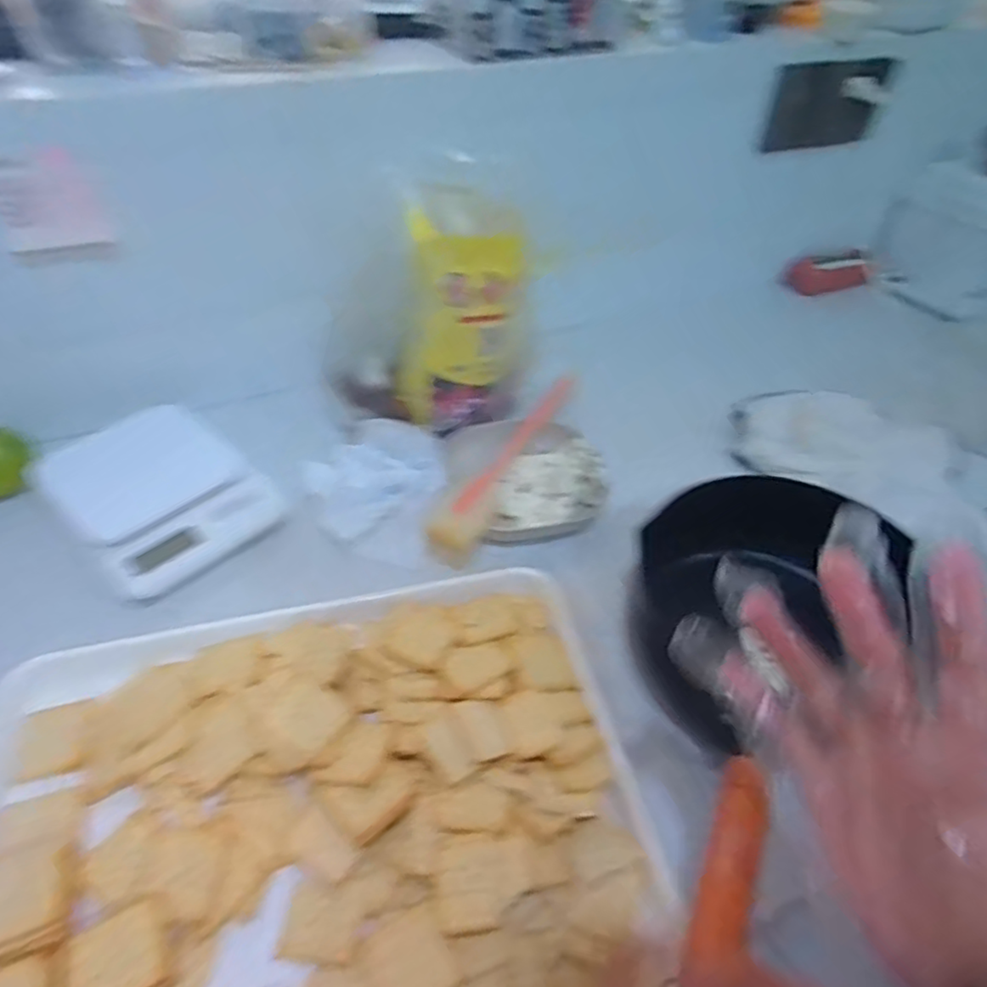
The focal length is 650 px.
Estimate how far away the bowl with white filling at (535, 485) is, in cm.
60.8
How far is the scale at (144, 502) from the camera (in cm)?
57.3
